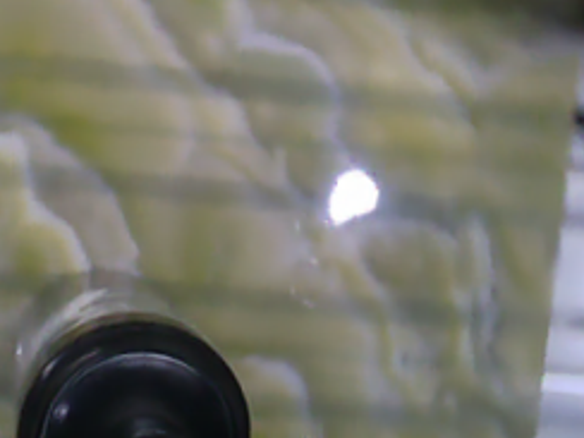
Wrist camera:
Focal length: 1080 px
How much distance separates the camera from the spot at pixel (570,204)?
Approx. 44.5 centimetres.
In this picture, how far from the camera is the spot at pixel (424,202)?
Approx. 42.8 centimetres.
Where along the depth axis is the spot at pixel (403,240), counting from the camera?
Approx. 42.7 centimetres.
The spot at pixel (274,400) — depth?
Approx. 42.1 centimetres.
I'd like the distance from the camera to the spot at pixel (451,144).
Approx. 42.8 centimetres.
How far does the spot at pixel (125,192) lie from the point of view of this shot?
Approx. 39.6 centimetres.
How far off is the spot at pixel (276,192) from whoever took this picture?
Approx. 41.1 centimetres.
